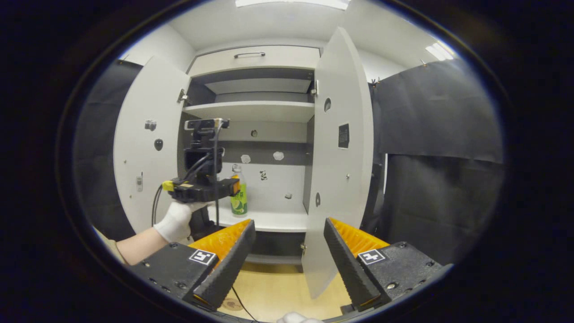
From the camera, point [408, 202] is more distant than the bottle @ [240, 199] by 12.6 centimeters.
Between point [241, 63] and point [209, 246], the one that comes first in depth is point [209, 246].
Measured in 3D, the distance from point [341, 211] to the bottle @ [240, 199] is 39.9 centimeters.
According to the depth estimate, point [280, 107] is 45.3 centimeters from the camera.
